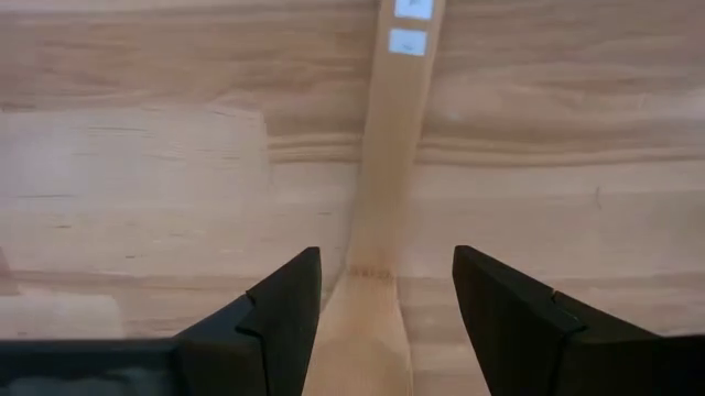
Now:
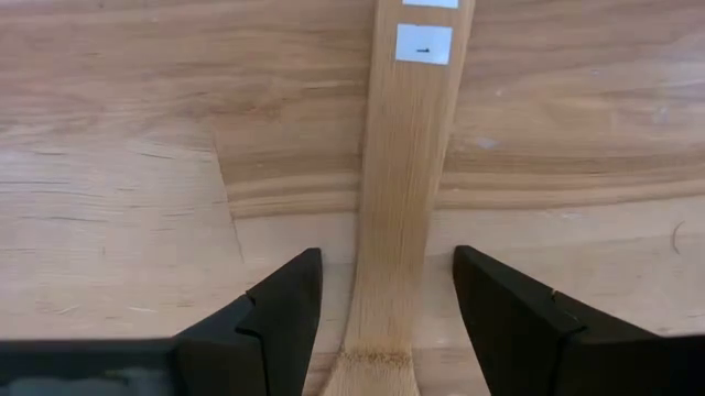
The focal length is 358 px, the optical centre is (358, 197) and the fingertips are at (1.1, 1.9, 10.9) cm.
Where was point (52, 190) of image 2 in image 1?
[152, 133]
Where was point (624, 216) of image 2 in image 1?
[558, 176]
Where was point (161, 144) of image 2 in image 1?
[228, 106]
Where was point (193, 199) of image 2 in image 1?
[244, 147]
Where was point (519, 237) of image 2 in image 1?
[478, 188]
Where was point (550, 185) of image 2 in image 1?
[500, 149]
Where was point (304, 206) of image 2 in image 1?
[323, 156]
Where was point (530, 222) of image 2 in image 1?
[486, 177]
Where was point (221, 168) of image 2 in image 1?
[266, 126]
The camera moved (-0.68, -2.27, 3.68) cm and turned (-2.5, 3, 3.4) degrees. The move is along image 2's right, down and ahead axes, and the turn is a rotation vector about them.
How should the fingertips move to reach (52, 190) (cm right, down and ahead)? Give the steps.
In image 1: (152, 133)
Lens distortion: small
Corrected for the turn = (152, 133) rotated by (2.5, -3, -3.4) degrees = (120, 128)
Parallax in x = 120 - 52 = 68 px
Pixels from centre = 120 - 358 = -238 px
Depth = (focal length * move right - pixels from centre * move ahead) / parallax = (358 * (-0.68) - (-238) * 3.68) / 68 = (-243.44 - (-875.84)) / 68 = 632.4 / 68 = 9.3 cm
Right of the camera = (x - centre x) * depth / focal length = (52 - 358) * 9.3 / 358 = -7.9 cm
Down from the camera = (y - centre y) * depth / focal length = (190 - 197) * 9.3 / 358 = -0.2 cm
From the fingertips = (right, down, depth) - fingertips = (-7.9, -0.2, 9.3) - (1.1, 1.9, 10.9) = (-9.0, -2.1, -1.6) cm
Would closing now pinch that exact spot? no
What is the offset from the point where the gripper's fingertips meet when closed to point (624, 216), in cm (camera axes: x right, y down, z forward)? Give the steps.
In image 1: (558, 176)
Lens distortion: small
Corrected for the turn = (558, 176) rotated by (2.5, -3, -3.4) degrees = (533, 150)
Parallax in x = 533 - 624 = -91 px
Pixels from centre = 533 - 358 = 175 px
Depth = (focal length * move right - pixels from centre * move ahead) / parallax = (358 * (-0.68) - 175 * 3.68) / (-91) = (-243.44 - 644) / (-91) = -887.44 / (-91) = 9.8 cm
Right of the camera = (x - centre x) * depth / focal length = (624 - 358) * 9.8 / 358 = 7.3 cm
Down from the camera = (y - centre y) * depth / focal length = (216 - 197) * 9.8 / 358 = 0.5 cm
From the fingertips = (right, down, depth) - fingertips = (7.3, 0.5, 9.8) - (1.1, 1.9, 10.9) = (6.2, -1.4, -1.1) cm
Would closing now pinch that exact spot? no
